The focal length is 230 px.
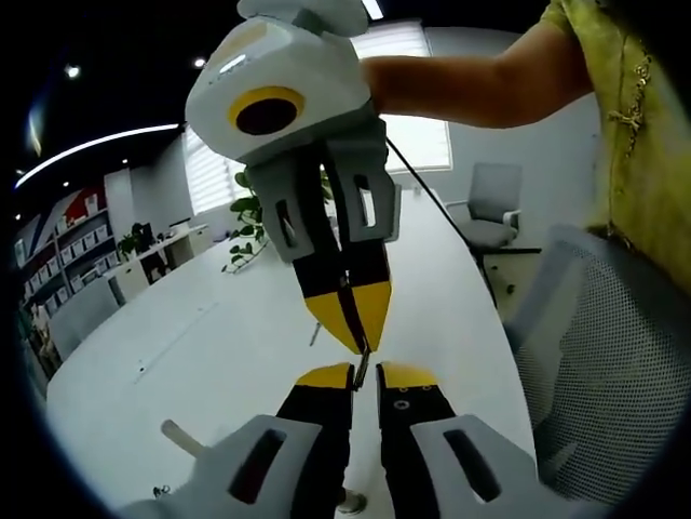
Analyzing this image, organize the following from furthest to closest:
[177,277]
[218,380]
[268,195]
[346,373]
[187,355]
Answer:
[177,277] → [187,355] → [218,380] → [268,195] → [346,373]

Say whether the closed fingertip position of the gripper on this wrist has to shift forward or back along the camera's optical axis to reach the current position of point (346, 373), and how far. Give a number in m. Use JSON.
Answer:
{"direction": "back", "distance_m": 0.021}

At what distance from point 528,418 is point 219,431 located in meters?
0.324

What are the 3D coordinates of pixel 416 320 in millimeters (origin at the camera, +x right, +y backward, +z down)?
(80, -318, 82)

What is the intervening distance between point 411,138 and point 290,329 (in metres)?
2.197

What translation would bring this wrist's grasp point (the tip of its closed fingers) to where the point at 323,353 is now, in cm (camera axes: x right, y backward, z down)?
(-5.4, -16.9, 6.0)

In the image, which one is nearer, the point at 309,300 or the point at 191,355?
the point at 309,300

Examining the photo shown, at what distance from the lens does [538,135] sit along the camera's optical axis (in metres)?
1.485

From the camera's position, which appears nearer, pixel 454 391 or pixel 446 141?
pixel 454 391

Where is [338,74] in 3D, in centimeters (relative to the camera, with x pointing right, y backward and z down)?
(-0.8, -5.9, -6.6)

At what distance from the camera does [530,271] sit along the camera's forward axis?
64.25 inches

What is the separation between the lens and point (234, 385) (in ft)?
0.772

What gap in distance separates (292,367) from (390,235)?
0.237 metres

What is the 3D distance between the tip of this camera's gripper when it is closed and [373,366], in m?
0.151

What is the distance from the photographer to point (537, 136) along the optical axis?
1.497m

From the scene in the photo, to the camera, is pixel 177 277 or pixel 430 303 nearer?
pixel 430 303

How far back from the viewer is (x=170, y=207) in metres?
3.258

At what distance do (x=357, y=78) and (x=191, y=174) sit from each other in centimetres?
429.9

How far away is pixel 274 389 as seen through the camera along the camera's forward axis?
0.755 feet

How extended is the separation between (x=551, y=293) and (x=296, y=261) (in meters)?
0.278

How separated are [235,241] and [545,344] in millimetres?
1192

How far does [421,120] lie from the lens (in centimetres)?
187.9

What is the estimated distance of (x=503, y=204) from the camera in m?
1.418

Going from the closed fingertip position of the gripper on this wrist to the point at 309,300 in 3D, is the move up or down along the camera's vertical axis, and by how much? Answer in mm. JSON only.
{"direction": "up", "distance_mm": 38}

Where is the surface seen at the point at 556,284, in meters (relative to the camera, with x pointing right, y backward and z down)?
(0.230, -0.195, 0.025)

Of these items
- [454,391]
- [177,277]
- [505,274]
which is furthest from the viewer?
[505,274]

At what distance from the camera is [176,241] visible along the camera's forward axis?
2482 millimetres
